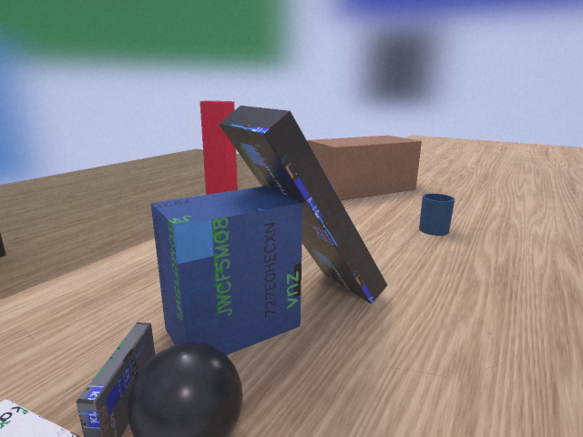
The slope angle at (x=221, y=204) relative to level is 0 deg.
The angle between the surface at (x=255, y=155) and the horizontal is 55 deg.
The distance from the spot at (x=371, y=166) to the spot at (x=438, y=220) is 192 millimetres.
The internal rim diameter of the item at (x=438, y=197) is 35 millimetres.
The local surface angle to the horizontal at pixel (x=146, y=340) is 89 deg.
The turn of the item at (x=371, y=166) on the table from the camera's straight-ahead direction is 63 deg.
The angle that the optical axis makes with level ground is 19 deg.
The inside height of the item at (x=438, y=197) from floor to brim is 44 millimetres.
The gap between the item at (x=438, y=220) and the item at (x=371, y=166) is 150 millimetres.
